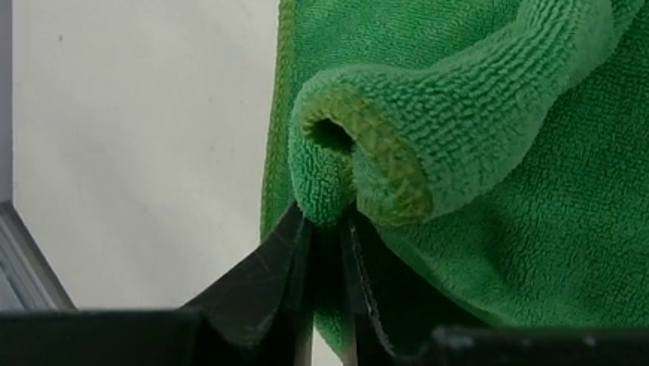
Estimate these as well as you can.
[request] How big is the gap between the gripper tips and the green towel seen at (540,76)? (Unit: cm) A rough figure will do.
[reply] 6 cm.
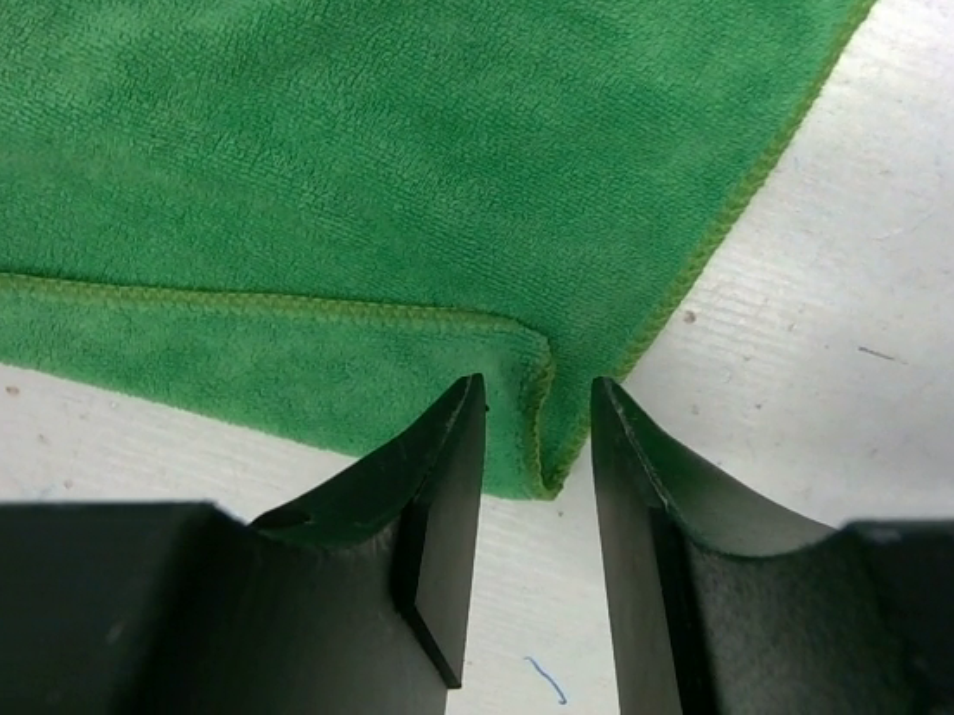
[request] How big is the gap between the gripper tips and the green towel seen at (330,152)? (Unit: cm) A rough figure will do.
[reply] 7 cm.
